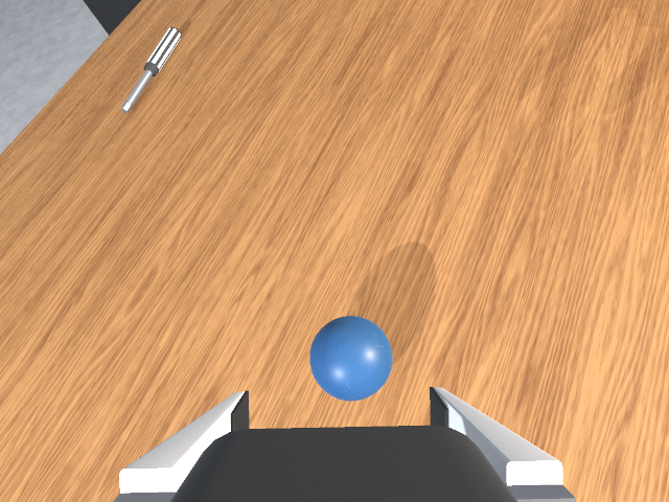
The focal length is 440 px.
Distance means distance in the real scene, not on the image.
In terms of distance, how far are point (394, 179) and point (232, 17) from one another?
1.196 feet

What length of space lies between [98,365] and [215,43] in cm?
41.6

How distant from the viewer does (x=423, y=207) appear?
0.38 meters

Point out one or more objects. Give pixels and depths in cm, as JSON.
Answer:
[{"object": "screwdriver", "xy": [154, 65], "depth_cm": 55.6}, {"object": "ball", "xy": [350, 358], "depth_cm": 27.7}]

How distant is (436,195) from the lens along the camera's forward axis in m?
0.39

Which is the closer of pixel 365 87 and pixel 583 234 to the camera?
pixel 583 234

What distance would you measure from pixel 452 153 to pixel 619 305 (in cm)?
18.3

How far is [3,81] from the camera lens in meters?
2.02

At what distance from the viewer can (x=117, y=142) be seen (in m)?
0.52

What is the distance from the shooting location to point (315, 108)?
472mm

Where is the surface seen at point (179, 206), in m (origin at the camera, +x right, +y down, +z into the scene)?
(-0.157, -0.045, 0.448)

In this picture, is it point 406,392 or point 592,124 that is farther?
point 592,124

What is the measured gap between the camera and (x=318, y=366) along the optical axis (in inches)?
11.27

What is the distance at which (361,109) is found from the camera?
0.46 m

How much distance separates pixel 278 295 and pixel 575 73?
0.34 metres

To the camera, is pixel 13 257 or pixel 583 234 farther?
pixel 13 257

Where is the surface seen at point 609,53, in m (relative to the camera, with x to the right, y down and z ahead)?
(0.259, -0.185, 0.417)

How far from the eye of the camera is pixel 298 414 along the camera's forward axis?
12.68 inches
